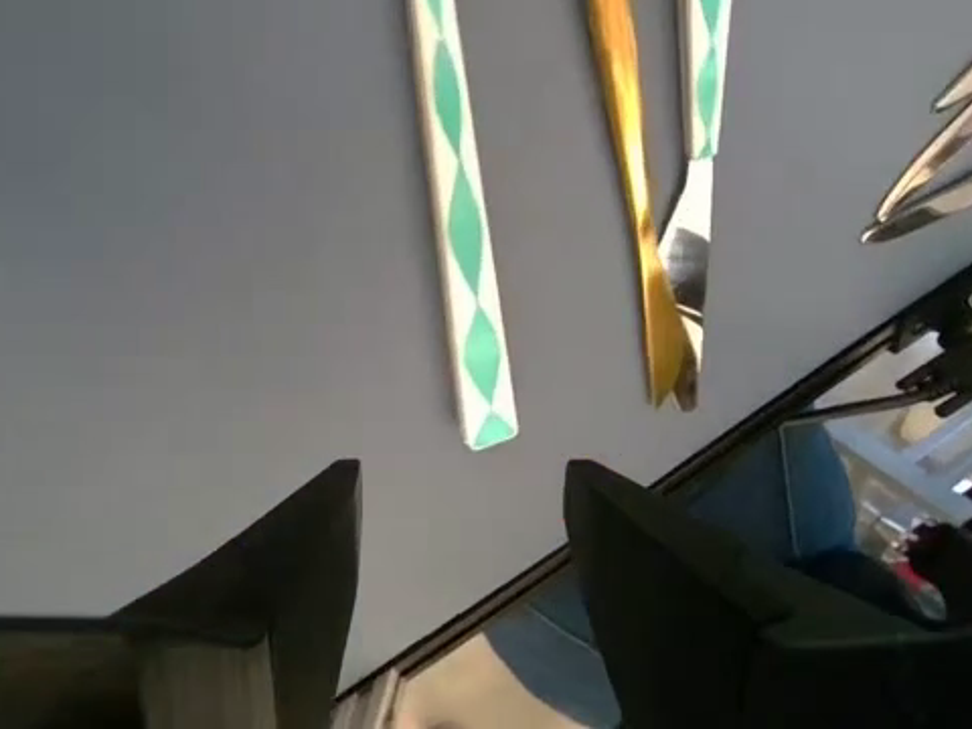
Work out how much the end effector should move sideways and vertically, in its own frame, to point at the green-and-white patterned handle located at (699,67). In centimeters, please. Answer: right 6.1 centimeters, up 7.1 centimeters
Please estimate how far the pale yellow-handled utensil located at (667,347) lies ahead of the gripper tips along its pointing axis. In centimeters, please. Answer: roughly 11.6 centimeters
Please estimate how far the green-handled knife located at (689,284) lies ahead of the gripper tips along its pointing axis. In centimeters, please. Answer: roughly 11.1 centimeters
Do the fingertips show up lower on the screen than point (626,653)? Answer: no
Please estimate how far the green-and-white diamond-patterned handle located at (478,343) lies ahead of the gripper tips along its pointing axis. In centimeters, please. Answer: roughly 7.4 centimeters
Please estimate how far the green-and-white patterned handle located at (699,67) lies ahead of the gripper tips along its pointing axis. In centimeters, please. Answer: roughly 7.6 centimeters
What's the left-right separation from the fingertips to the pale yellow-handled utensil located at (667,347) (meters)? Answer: right 0.080 meters
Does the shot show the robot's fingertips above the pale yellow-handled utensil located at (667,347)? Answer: no
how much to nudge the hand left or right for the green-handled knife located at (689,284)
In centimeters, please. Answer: right 8.2 centimeters
